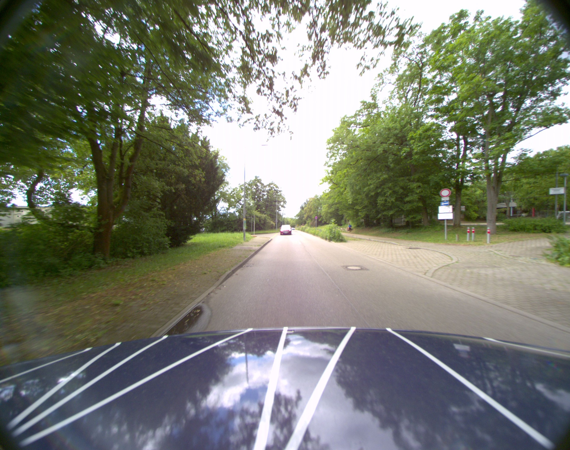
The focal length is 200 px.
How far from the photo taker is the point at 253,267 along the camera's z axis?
8.18 metres

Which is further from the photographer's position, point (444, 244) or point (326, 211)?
point (326, 211)

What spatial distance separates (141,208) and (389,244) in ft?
53.0

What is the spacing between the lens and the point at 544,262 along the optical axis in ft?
24.0

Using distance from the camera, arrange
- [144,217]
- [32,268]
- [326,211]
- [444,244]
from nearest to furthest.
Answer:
[32,268]
[144,217]
[444,244]
[326,211]

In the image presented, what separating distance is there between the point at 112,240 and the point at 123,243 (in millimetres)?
384

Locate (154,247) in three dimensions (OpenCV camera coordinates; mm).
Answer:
(-6321, 970, 9599)

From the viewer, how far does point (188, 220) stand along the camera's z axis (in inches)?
500

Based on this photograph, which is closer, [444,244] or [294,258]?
[294,258]

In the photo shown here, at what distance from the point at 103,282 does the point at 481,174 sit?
20695 mm

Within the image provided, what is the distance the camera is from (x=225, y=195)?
35.5 metres

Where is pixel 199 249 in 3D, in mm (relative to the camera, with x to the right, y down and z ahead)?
(-5143, 1292, 11873)

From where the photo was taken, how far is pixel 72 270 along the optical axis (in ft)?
19.6

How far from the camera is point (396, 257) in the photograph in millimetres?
9868

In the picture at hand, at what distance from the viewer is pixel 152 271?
6.41 metres

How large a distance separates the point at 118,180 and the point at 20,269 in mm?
4401

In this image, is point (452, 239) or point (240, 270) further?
point (452, 239)

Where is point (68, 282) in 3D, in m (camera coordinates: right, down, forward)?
(-5.92, 1.51, 5.45)

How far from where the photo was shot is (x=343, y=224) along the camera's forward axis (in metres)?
41.3

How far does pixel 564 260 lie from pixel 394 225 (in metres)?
23.1

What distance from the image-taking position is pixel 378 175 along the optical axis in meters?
20.6

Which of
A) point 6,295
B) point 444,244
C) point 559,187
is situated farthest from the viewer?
point 559,187

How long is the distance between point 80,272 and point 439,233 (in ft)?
77.2
